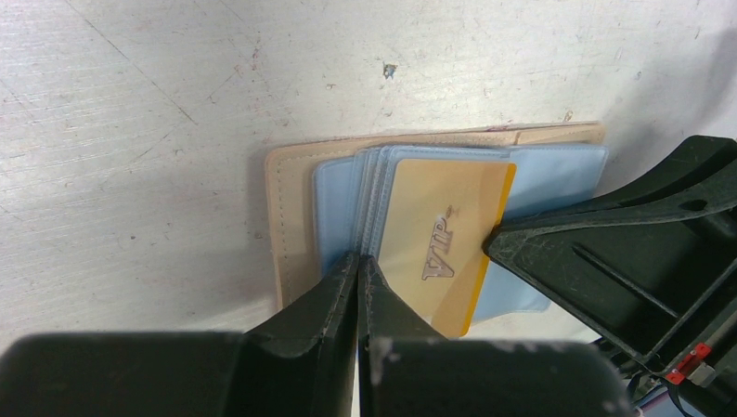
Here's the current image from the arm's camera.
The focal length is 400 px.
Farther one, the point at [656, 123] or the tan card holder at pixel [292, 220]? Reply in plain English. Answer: The point at [656, 123] is the farther one.
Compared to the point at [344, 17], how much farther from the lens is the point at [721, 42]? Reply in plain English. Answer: It's 8.5 cm farther away.
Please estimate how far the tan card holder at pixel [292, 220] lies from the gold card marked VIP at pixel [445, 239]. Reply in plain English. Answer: The distance is about 6.3 cm.
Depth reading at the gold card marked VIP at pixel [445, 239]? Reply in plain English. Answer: Depth: 16.4 cm.
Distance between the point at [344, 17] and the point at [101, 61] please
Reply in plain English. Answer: Looks like 6.3 cm.
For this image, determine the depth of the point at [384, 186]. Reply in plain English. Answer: Around 14.3 cm.
